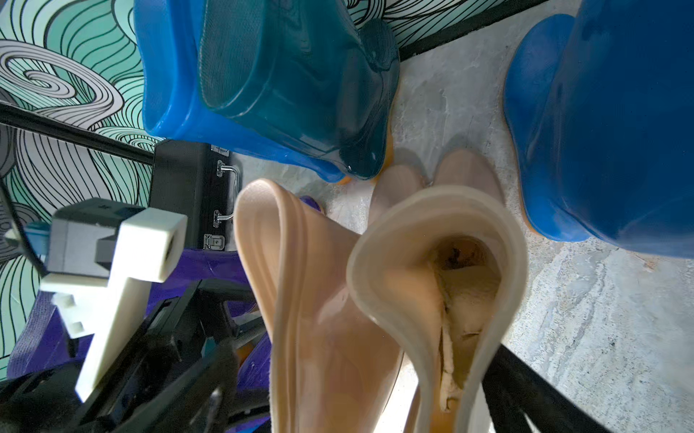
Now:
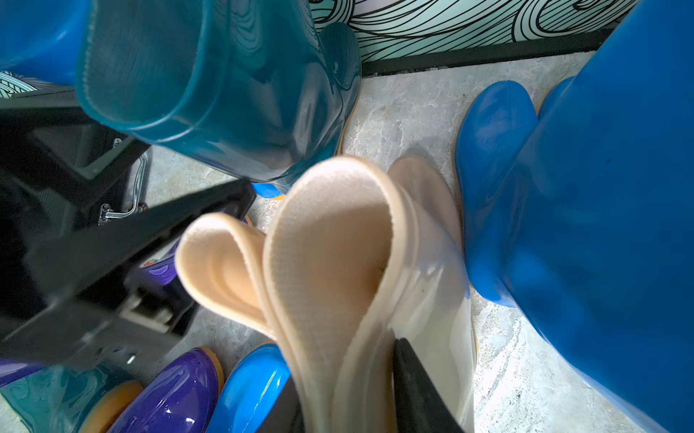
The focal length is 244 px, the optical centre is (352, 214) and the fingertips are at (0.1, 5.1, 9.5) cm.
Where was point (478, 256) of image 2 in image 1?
[533, 190]
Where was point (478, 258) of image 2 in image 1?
[532, 192]
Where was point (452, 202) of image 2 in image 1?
[506, 154]
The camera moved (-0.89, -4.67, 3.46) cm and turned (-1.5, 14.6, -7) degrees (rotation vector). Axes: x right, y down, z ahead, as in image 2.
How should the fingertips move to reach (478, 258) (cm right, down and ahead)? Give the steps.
In image 1: (532, 192)
Lens distortion: small, but non-square pixels can throw off triangulation
Depth ≈ 25.1 cm
Right of the camera ≈ 12.9 cm
Down from the camera ≈ 4.2 cm
From the fingertips = (right, down, depth) - fingertips = (12.9, 4.2, 25.1) - (0.1, 5.1, 9.5) = (12.8, -0.9, 15.6) cm
Between the fingers? no
